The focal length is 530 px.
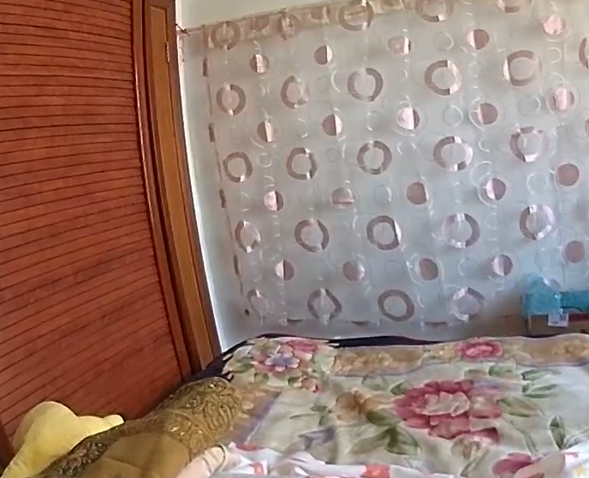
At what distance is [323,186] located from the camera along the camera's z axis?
224.3cm

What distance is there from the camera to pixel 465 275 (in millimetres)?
2044

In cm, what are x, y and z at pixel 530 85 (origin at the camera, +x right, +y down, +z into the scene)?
(85.1, -63.0, 185.1)

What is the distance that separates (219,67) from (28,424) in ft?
6.436

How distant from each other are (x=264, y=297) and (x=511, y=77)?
55.73 inches

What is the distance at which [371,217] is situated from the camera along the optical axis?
2172 mm

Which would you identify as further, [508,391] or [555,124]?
[555,124]

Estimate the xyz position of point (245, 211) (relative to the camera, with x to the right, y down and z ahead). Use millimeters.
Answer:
(-224, -128, 2412)

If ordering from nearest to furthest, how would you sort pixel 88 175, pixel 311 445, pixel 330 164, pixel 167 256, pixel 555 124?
1. pixel 311 445
2. pixel 88 175
3. pixel 167 256
4. pixel 555 124
5. pixel 330 164

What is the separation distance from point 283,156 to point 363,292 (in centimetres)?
68.7

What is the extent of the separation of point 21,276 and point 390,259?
1.494m

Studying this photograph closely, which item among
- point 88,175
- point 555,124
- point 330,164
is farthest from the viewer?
point 330,164

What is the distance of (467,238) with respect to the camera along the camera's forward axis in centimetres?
202.3

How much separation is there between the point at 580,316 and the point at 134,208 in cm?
151.3

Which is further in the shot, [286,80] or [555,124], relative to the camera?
[286,80]

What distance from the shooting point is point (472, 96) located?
76.82 inches

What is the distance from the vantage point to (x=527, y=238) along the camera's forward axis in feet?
6.333

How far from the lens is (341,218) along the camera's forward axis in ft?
7.312

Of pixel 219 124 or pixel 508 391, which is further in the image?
pixel 219 124

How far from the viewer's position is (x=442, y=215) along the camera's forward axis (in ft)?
6.744

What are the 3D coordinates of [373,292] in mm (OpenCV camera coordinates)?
(332, 227, 2210)

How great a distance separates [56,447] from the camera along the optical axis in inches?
27.05

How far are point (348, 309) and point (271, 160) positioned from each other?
737 mm
